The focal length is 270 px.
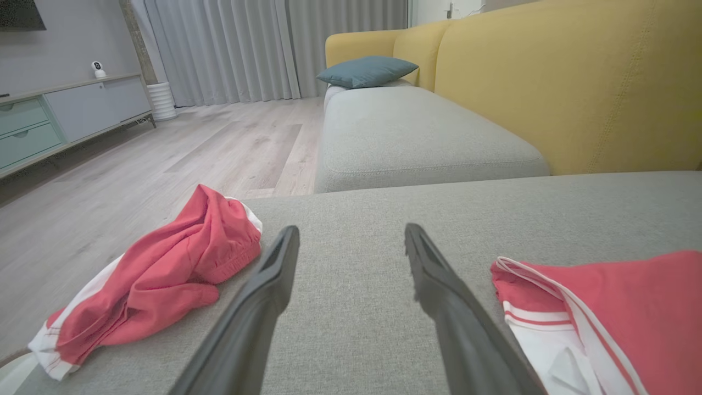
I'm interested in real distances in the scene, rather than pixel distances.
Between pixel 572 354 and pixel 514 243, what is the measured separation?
0.146m

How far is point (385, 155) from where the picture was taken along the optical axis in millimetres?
640

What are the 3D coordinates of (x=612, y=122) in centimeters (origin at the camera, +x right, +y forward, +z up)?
(53.9, 53.4, 15.5)

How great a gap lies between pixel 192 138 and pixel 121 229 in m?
1.353

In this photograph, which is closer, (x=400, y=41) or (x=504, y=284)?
(x=504, y=284)

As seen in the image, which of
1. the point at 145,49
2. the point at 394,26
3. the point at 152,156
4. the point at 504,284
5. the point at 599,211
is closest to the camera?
the point at 504,284

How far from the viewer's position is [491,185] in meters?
0.431

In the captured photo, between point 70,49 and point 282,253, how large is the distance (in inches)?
131.10

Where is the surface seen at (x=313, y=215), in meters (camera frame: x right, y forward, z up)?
(-0.054, 0.383, -0.025)

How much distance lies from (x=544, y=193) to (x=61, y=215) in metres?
1.851

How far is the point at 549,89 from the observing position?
0.672 m

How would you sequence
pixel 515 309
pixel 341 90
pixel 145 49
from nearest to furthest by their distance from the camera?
1. pixel 515 309
2. pixel 341 90
3. pixel 145 49

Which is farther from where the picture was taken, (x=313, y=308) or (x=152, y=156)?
(x=152, y=156)

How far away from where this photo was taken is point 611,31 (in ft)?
1.678

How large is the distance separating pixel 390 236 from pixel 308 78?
3.669 metres

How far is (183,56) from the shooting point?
11.009ft

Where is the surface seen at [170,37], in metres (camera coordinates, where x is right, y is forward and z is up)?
(-2.194, 3.241, 1.957)

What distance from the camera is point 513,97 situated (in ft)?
2.666

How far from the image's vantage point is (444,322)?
7.0cm

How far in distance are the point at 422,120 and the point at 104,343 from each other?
819mm

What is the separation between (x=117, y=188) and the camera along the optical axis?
1432mm

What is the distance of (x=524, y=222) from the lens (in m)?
0.321

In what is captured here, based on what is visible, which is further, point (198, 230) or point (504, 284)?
point (198, 230)
